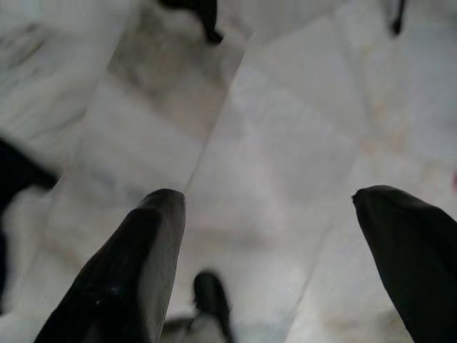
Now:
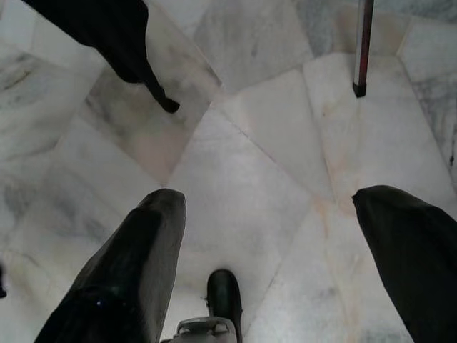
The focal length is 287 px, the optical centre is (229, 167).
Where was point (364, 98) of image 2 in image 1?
[402, 35]
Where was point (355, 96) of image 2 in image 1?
[393, 34]
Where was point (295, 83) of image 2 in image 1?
[329, 27]
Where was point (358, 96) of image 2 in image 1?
[395, 33]
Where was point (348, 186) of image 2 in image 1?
[393, 126]
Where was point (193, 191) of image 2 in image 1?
[236, 148]
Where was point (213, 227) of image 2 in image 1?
[261, 181]
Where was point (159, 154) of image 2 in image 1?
[195, 114]
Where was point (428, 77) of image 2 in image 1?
out of view
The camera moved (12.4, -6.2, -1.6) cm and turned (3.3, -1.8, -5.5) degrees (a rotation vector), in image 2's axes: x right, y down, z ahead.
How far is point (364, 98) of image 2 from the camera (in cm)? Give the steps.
Match in image 1: (402, 35)
Lens distortion: small
Corrected for the turn = (402, 35) rotated by (-3.3, 1.8, 5.5) degrees = (422, 69)
Disparity in x = 422 − 364 = 58 px
Pixels from centre = 422 − 229 = 193 px
Depth = (focal length × move right − pixels from centre × move ahead) / disparity = (287 × 12.4 − 193 × (-1.6)) / 58 = (3558.8 − (-308.8)) / 58 = 3867.6 / 58 = 66.7 cm
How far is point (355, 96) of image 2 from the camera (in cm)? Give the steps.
Match in image 1: (393, 34)
Lens distortion: small
Corrected for the turn = (393, 34) rotated by (-3.3, 1.8, 5.5) degrees = (412, 68)
Disparity in x = 412 − 355 = 57 px
Pixels from centre = 412 − 229 = 183 px
Depth = (focal length × move right − pixels from centre × move ahead) / disparity = (287 × 12.4 − 183 × (-1.6)) / 57 = (3558.8 − (-292.8)) / 57 = 3851.6 / 57 = 67.6 cm
